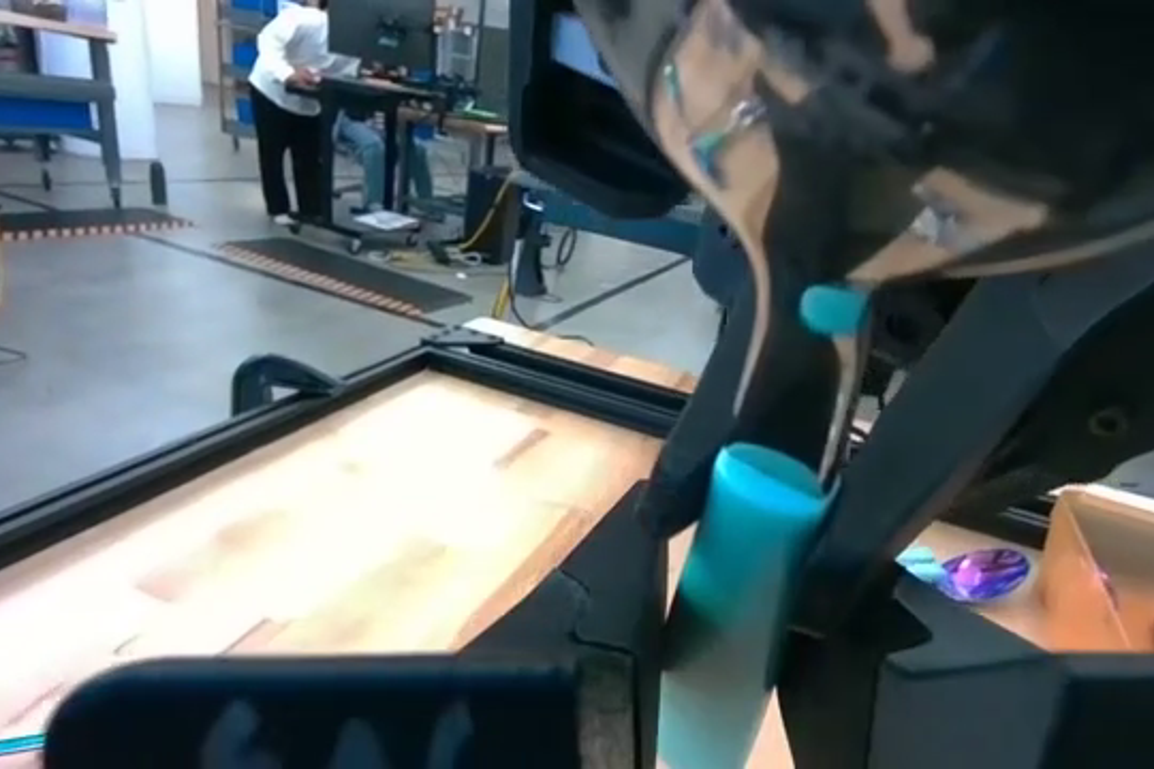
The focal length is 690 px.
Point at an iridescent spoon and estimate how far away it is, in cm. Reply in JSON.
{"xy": [990, 573], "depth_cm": 46.1}
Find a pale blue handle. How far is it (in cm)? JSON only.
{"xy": [766, 500], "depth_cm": 7.7}
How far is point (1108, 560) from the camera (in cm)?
50.4
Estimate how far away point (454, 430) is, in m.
0.554
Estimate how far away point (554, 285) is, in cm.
375.7
